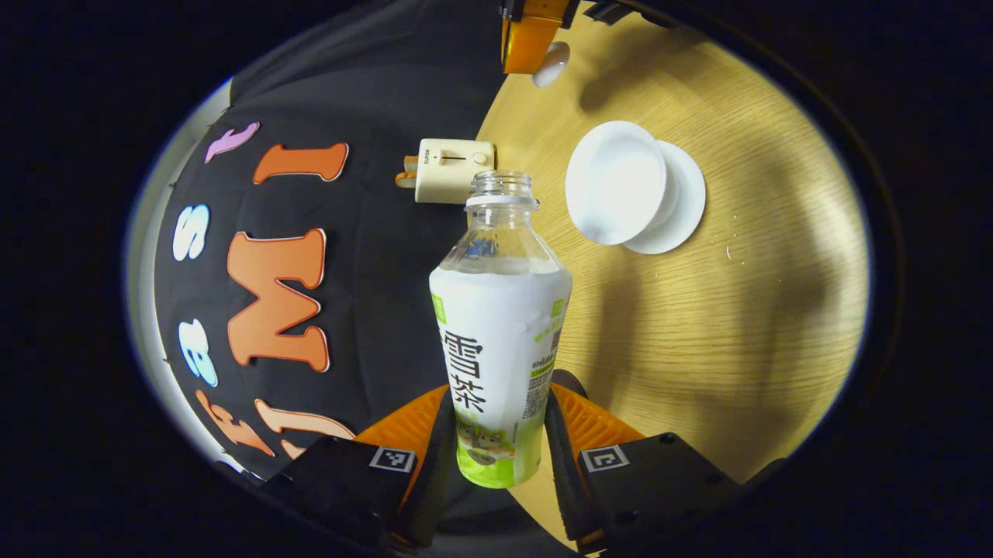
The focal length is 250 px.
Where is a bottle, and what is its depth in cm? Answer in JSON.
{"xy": [501, 280], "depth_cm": 7.5}
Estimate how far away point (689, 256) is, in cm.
10.6
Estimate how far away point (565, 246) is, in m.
0.235
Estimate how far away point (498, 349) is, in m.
0.078
